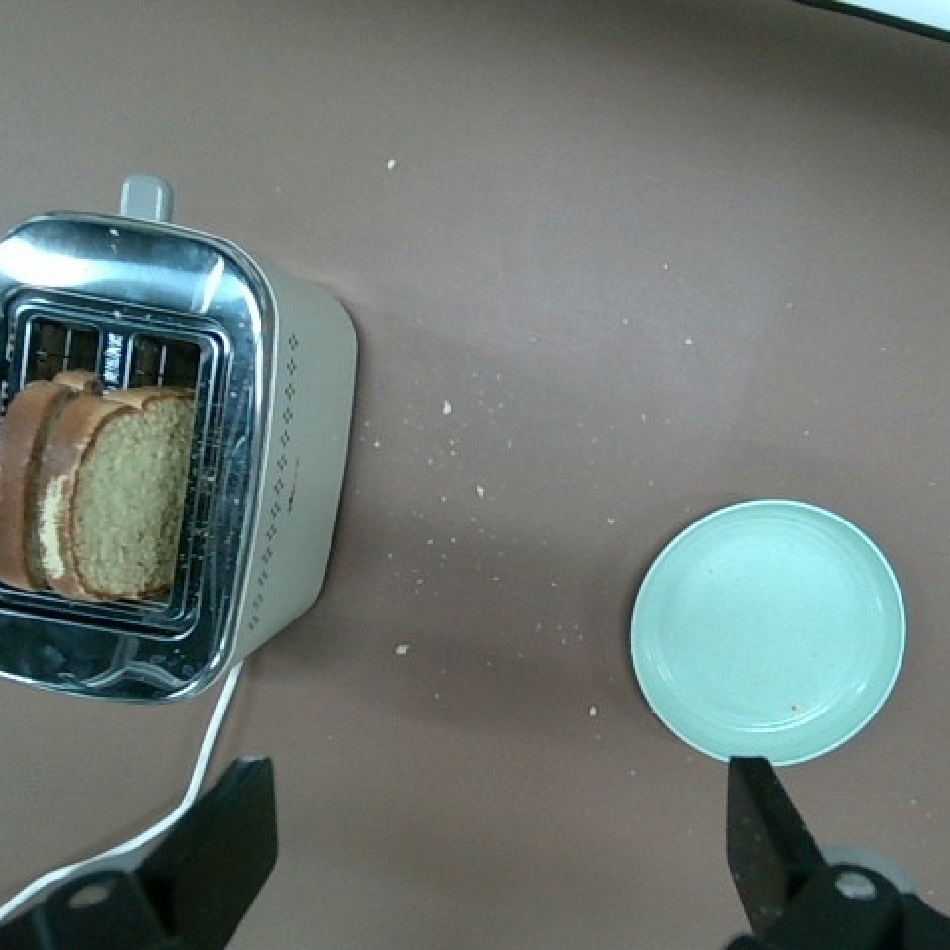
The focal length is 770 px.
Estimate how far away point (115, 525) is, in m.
0.37
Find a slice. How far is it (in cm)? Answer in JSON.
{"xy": [117, 450], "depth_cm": 36.0}
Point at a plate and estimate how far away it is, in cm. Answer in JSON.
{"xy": [768, 628], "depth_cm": 56.9}
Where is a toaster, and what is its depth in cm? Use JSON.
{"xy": [135, 297], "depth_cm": 37.6}
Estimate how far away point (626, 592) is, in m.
0.57
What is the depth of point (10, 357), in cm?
38.5
